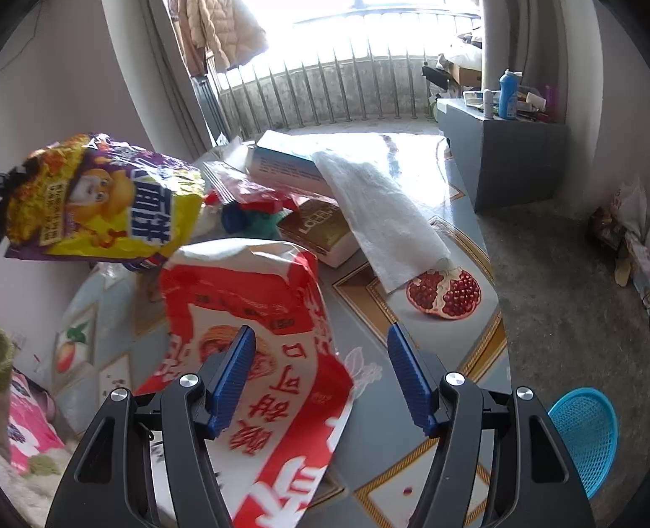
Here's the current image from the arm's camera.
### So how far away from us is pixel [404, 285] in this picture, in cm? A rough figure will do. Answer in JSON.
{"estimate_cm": 21}

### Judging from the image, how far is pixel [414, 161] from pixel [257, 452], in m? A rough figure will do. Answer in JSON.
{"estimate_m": 0.39}

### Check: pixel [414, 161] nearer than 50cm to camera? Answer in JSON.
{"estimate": true}

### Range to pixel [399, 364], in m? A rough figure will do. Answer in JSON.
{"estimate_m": 0.10}

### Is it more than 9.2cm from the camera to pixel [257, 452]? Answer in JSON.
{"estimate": true}

